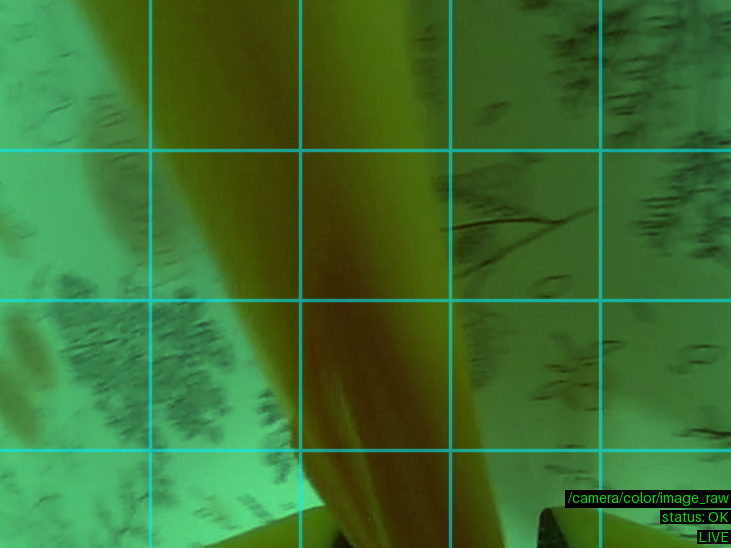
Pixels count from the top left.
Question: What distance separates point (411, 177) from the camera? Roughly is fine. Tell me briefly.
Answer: About 12 cm from the camera.

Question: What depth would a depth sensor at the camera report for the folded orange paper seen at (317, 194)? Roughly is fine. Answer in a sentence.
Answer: I'd estimate 12 cm.

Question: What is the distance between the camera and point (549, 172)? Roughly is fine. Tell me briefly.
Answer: Around 10 cm.

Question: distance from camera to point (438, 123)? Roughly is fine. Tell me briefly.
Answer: Close to 11 cm.

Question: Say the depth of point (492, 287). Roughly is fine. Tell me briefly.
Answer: Looks like 12 cm.

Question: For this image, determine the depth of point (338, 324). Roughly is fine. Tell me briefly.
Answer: Estimated at 11 cm.

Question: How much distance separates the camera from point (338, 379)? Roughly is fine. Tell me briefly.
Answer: 11 cm, roughly.

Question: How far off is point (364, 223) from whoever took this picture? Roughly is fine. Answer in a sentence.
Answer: I'd say 11 cm.

